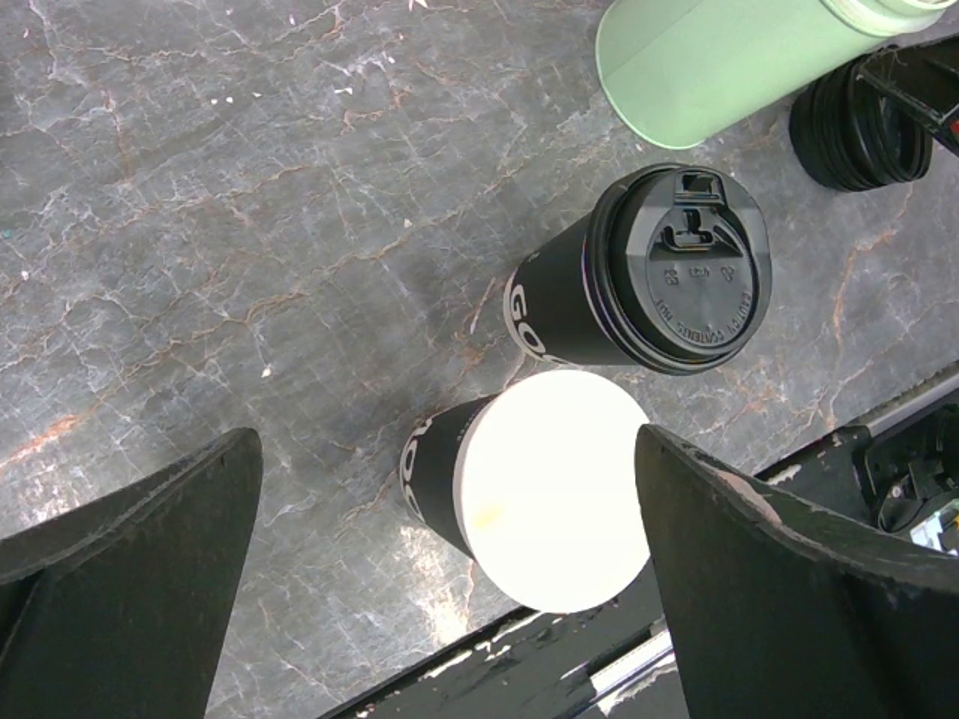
Operator: Tell me how much farther the gripper must advance to line up with the black lid. Reply in plain English.
Robot: Around 12.3 cm forward.
Operator: is the black lid on the gripper's right side
Reply YES or NO.
Robot: YES
Operator: find the forward offset of the pale green cup from the fingertips along the gripper's pointing direction
Reply in plain English.
Robot: The pale green cup: 26.0 cm.
Operator: how far left or right do the fingers have to go to be in line with the pale green cup
Reply in plain English.
Robot: 13.6 cm to the right, roughly.
